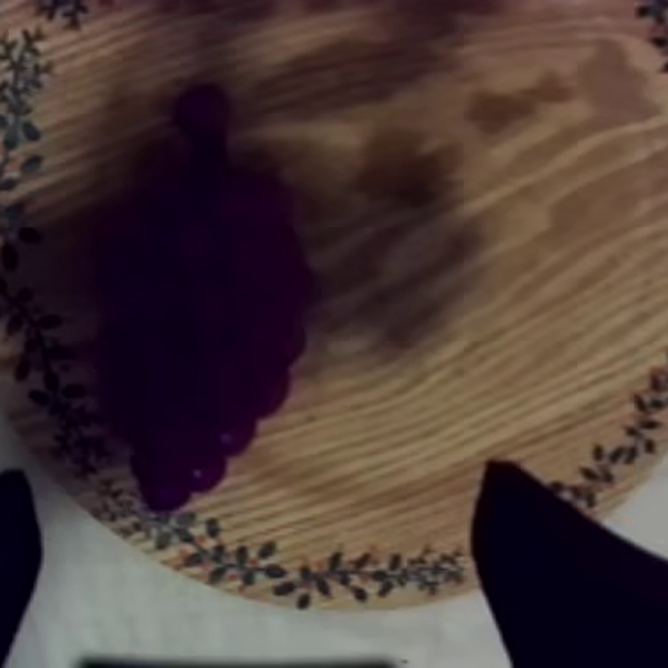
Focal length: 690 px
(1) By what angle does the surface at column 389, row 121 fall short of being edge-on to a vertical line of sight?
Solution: 89 deg
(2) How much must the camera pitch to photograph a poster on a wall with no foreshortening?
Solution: 71 deg
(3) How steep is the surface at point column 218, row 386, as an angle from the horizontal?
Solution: 13 deg
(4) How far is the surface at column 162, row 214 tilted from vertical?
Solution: 59 deg
